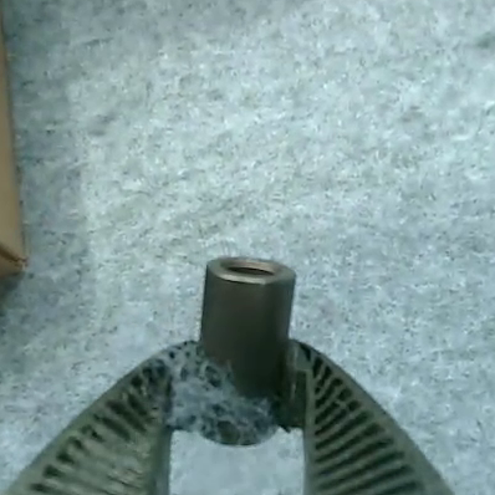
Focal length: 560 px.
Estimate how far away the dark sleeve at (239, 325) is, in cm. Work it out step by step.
Real span ≈ 1.7 cm
Opposite edges: (201, 322), (289, 331)
Span in pixels = √((289 - 201)² + (331 - 322)²) = 88 px
Depth = focal length · real span / span in pixels = 560 · 1.7 / 88 = 10.8 cm
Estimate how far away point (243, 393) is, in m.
0.108
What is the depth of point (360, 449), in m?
0.093
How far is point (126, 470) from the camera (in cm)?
8.8
